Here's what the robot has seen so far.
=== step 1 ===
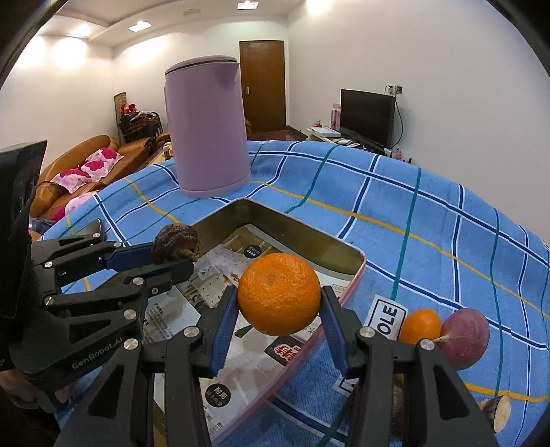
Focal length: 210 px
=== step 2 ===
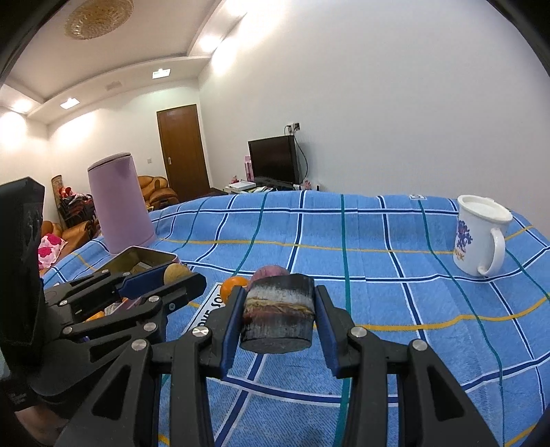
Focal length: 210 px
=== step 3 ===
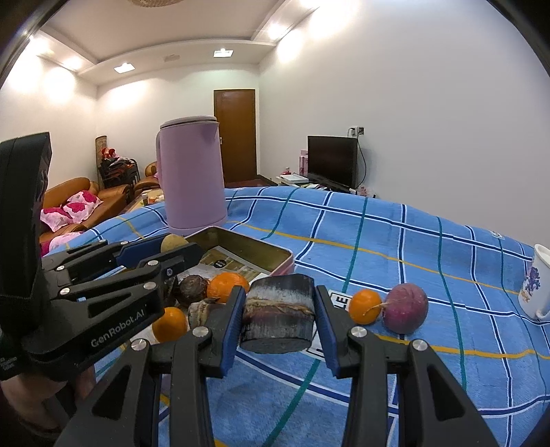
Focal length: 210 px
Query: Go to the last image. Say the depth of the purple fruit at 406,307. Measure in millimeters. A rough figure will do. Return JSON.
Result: {"estimate_mm": 163}
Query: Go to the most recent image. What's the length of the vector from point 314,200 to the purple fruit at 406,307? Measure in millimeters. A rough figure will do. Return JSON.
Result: {"estimate_mm": 291}
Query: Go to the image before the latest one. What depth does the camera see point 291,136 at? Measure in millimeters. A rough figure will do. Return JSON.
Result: {"estimate_mm": 1646}
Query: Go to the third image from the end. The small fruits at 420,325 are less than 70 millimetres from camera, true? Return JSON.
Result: {"estimate": false}
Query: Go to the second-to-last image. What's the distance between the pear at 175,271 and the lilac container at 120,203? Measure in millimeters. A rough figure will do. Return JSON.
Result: {"estimate_mm": 354}
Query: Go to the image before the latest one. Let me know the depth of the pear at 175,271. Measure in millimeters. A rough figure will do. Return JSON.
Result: {"estimate_mm": 147}
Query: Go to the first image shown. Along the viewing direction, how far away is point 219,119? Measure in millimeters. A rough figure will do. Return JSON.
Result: {"estimate_mm": 267}
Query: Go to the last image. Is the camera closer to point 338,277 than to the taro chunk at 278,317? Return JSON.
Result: {"estimate": false}
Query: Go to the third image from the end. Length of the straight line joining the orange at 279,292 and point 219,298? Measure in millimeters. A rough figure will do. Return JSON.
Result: {"estimate_mm": 102}
